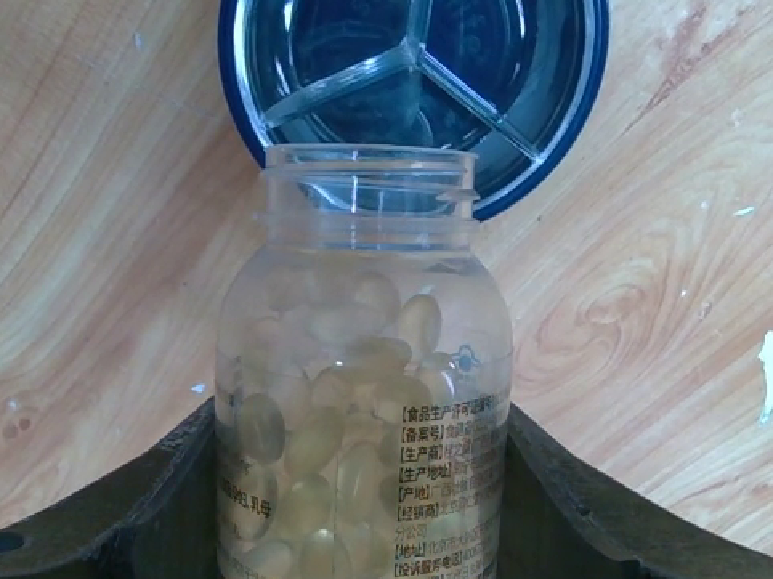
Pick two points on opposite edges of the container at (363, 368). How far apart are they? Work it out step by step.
True span ≈ 4.5 cm
Edge pixels: (218, 425), (504, 425)
Span in pixels = 504 - 218 = 286 px
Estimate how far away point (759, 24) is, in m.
0.15
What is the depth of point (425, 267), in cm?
10.2
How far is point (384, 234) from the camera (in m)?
0.10
